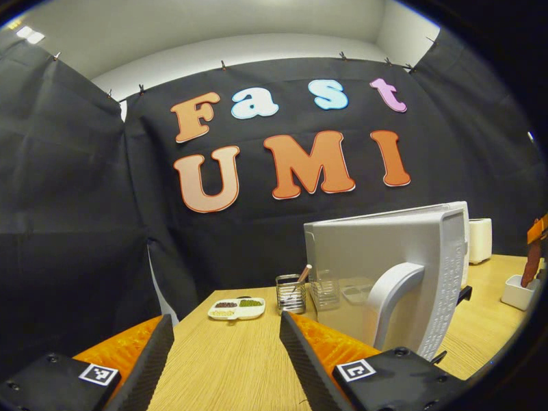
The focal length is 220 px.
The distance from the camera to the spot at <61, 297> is 34 centimeters.
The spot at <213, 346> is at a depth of 34 centimeters.
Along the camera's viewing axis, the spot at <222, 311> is 52 centimeters out.
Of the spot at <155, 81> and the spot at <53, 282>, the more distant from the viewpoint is the spot at <155, 81>.
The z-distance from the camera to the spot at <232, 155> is 93 centimeters.
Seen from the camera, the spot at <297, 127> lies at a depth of 95 centimeters.
